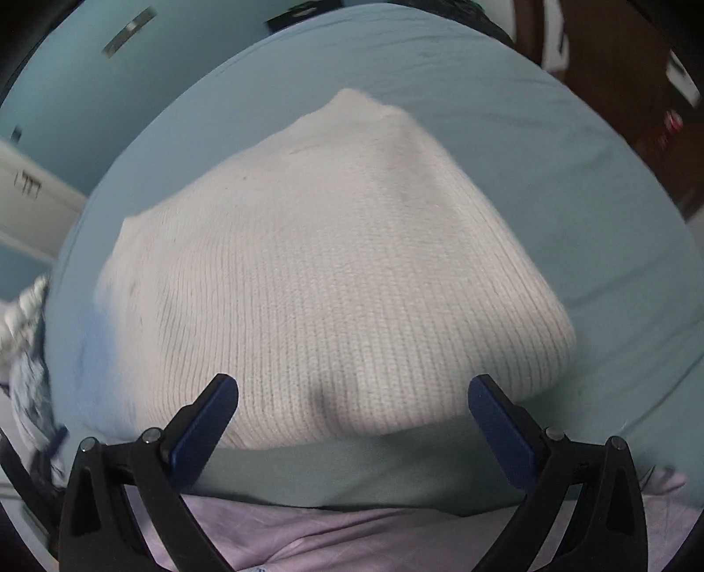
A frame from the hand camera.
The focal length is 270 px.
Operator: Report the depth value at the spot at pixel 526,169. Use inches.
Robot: I'd say 8.0 inches.
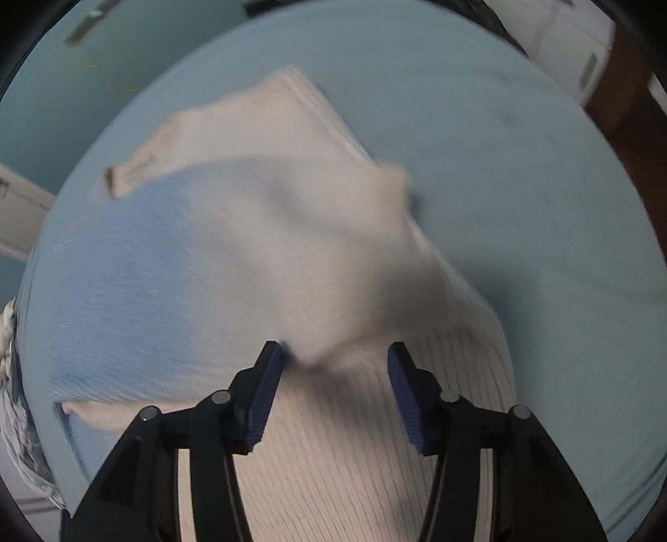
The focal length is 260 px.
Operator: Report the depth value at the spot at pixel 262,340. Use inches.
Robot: I'd say 4.5 inches.
